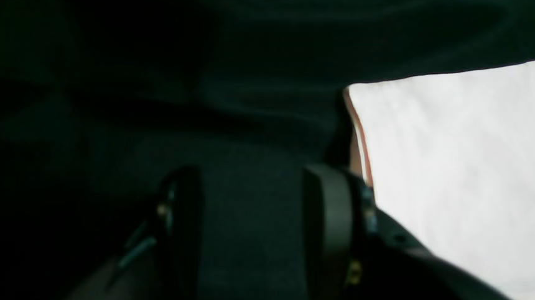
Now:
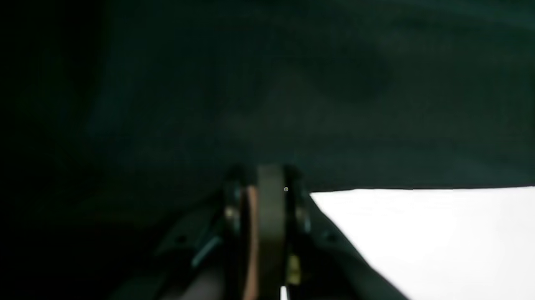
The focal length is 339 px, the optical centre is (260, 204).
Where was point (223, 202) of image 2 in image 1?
on the gripper
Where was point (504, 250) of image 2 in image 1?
out of view
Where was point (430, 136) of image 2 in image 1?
out of view
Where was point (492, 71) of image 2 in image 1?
out of view
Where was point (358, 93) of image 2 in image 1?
out of view
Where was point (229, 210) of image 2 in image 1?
on the gripper
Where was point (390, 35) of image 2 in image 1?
out of view
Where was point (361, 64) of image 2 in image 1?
out of view
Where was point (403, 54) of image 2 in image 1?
out of view
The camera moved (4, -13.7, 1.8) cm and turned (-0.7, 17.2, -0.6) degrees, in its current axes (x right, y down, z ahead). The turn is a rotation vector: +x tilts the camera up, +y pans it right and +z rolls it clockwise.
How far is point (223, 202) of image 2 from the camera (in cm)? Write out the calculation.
Match in image 1: it moves with the camera, so can't triangulate
Depth ≈ 9.9 cm
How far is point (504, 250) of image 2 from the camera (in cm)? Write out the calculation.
Match in image 1: out of view, so can't triangulate
Depth ≈ 22.0 cm
